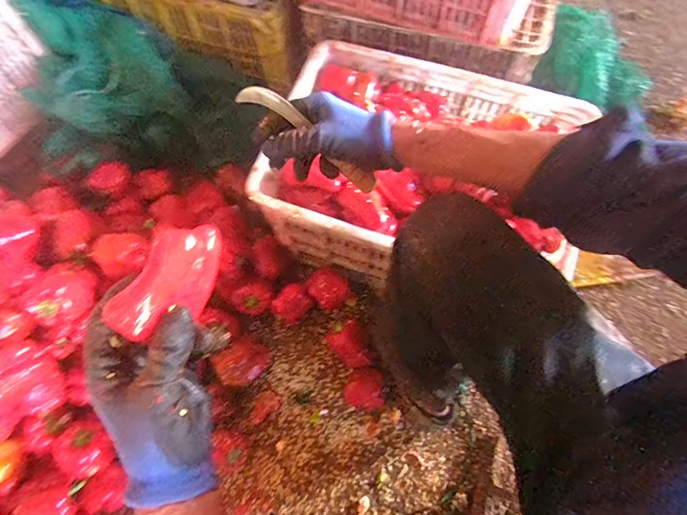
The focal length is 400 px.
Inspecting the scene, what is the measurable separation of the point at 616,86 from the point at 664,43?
1.321 ft

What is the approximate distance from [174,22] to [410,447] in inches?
43.54

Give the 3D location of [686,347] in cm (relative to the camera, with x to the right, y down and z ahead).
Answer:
(70.3, 18.4, 81.8)

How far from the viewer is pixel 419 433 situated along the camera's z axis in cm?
78.6

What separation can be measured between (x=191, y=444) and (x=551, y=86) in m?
1.10

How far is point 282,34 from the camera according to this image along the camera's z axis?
2.960 feet

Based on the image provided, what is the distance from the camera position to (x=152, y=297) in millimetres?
285

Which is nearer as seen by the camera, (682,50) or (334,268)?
(334,268)

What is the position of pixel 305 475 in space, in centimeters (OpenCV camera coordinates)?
(-7.4, 42.2, 77.0)

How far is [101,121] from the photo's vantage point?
3.044 feet

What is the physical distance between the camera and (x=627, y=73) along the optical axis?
104.3 centimetres

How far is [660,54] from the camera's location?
119.9 centimetres

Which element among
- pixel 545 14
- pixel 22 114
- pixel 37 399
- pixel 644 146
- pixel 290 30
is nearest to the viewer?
pixel 644 146

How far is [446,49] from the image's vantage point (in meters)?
0.82

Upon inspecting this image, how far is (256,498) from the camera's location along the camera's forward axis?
0.75 m

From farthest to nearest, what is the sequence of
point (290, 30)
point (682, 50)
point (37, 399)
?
point (682, 50) → point (290, 30) → point (37, 399)

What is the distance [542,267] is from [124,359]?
381 mm

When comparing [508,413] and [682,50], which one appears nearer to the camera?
[508,413]

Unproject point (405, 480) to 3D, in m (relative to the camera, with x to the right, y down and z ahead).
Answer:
(0.118, 0.424, 0.758)

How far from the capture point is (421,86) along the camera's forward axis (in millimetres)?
771

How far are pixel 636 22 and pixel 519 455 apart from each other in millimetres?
1442

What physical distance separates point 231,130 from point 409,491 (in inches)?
34.62

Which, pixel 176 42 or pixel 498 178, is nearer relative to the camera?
pixel 498 178
